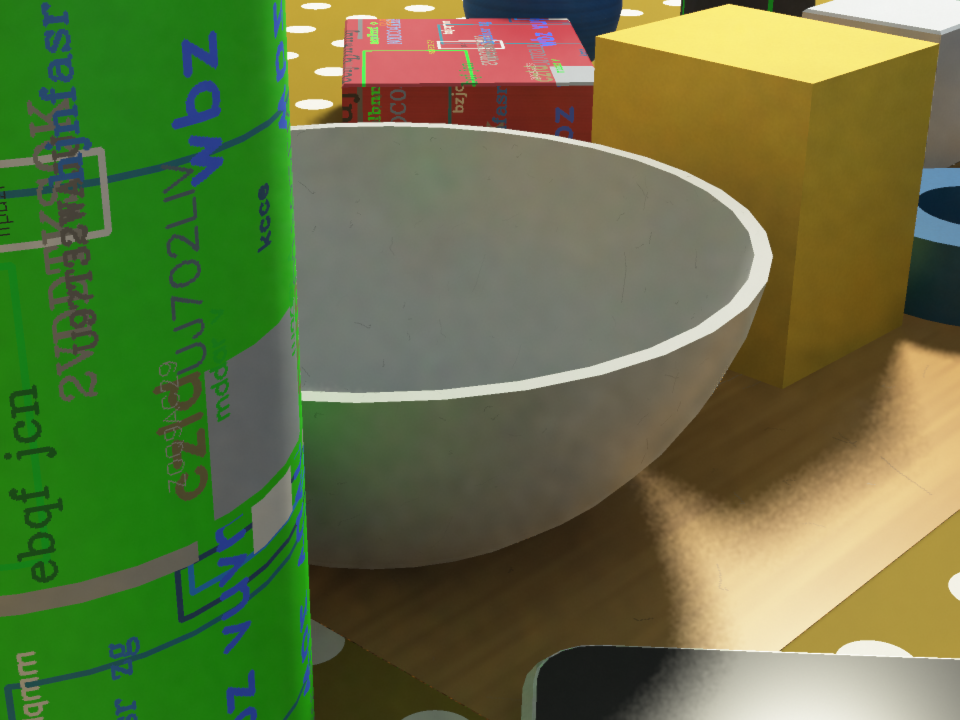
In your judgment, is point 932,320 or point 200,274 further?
point 932,320

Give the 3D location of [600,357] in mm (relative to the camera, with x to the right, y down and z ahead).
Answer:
(23, 0, 304)

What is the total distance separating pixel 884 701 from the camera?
217mm

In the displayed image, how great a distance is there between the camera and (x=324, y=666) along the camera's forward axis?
0.779 feet

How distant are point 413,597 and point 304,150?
111mm

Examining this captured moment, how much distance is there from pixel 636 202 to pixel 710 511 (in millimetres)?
65

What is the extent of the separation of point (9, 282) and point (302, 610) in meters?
0.063

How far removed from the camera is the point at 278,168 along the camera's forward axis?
0.160 metres

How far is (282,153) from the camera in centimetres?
16.2

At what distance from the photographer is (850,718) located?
214 millimetres

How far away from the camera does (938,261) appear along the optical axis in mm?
355

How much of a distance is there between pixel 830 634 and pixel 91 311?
5.73 inches

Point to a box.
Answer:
(469, 74)

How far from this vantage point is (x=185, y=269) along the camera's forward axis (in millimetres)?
148

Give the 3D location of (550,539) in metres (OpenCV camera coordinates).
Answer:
(0.012, 0.031, 0.271)

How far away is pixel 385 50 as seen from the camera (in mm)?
477

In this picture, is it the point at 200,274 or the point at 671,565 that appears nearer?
the point at 200,274
